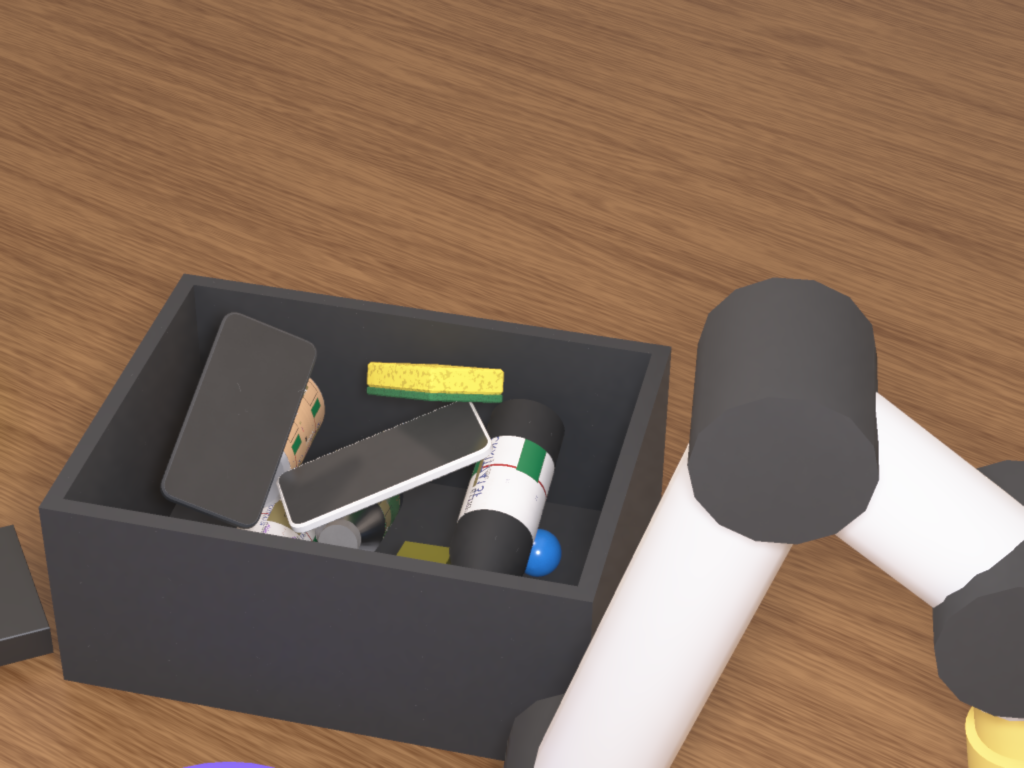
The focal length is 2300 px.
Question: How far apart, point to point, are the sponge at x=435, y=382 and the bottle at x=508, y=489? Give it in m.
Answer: 0.10

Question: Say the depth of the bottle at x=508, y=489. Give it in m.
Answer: 1.73

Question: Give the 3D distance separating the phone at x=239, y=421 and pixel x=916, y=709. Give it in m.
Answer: 0.55

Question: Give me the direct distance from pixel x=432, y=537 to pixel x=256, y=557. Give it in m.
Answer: 0.28

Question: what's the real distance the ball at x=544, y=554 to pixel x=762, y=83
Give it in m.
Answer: 0.83

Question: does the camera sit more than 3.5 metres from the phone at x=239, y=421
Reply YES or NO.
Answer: NO.

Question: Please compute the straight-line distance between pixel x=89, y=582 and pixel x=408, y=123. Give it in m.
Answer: 0.85

